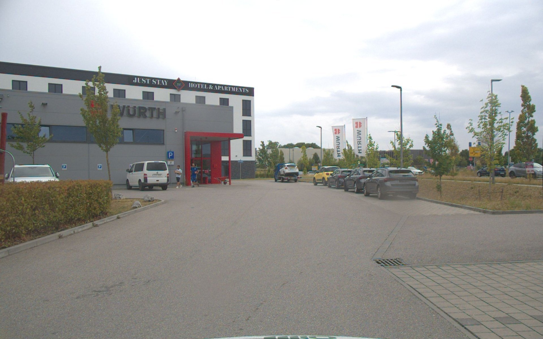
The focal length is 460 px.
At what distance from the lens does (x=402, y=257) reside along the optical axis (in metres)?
7.75

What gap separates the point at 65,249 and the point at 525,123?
119 feet

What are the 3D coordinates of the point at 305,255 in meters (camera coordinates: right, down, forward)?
(0.52, 1.47, 7.92)

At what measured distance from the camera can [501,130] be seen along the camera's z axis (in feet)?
77.8

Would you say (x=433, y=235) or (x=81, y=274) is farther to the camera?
(x=433, y=235)

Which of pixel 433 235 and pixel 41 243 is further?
pixel 433 235

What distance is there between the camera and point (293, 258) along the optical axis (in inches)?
303

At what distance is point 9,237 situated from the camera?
29.2 ft

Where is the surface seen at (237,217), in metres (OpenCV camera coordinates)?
(-1.19, 1.51, 14.21)

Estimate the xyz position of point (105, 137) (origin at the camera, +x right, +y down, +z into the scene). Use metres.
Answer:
(-7.76, -1.26, 20.76)

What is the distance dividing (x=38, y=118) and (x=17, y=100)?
1.78 meters

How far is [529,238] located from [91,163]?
31.8 m

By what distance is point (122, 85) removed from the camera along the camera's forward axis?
213 ft

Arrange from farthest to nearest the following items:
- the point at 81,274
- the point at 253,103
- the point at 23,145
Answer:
the point at 253,103 > the point at 23,145 > the point at 81,274

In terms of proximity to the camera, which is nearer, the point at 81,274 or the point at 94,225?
the point at 81,274

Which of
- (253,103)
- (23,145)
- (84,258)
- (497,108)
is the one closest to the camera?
(84,258)

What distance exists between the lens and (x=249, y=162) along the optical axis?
75915 millimetres

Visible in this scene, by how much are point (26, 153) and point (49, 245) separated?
76.9 feet

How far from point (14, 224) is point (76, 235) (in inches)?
63.1

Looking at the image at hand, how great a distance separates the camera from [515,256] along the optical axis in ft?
24.8

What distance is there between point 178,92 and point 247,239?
205 ft

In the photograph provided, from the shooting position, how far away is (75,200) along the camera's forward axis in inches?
455

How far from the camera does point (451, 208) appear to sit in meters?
16.5
